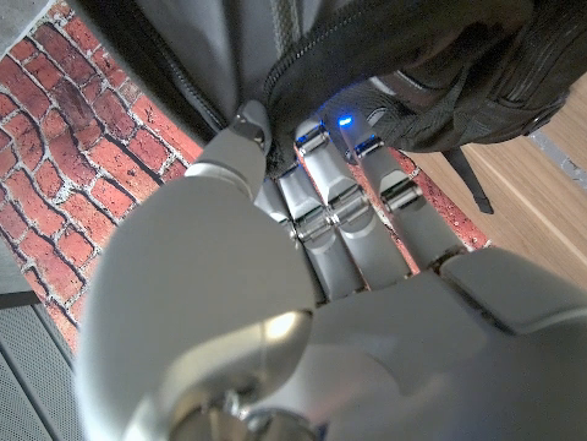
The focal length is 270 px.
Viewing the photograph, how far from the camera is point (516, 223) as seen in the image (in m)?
0.411

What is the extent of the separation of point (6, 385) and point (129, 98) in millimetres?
1260

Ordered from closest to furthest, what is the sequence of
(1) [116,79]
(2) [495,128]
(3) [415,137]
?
(2) [495,128], (3) [415,137], (1) [116,79]

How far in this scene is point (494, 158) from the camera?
0.360m

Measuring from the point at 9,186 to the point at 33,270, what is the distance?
198 mm

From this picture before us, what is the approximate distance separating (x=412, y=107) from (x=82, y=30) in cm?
97.7

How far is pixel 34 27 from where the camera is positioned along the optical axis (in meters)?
0.815

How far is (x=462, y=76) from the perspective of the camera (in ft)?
0.552

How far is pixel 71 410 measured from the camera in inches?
50.28

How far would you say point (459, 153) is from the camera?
1.352ft

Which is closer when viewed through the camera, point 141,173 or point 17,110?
point 141,173

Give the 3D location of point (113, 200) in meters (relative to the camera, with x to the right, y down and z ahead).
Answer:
(-0.413, -0.042, 0.676)

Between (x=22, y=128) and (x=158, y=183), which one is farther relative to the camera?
(x=22, y=128)

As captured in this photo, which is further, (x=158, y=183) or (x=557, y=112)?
(x=158, y=183)

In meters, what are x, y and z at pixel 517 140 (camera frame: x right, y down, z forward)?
(0.273, -0.089, 0.307)

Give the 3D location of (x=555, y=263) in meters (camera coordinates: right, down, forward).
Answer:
(0.418, 0.063, 0.393)

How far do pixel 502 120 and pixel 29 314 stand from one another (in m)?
1.988

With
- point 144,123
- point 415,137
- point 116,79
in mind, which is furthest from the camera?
point 116,79

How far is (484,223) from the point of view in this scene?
19.25 inches

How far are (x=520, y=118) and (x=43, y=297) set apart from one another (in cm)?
91.7

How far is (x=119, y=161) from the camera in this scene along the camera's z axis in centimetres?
67.0

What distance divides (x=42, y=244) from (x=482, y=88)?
89.8cm

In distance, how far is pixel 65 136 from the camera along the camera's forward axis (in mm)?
727
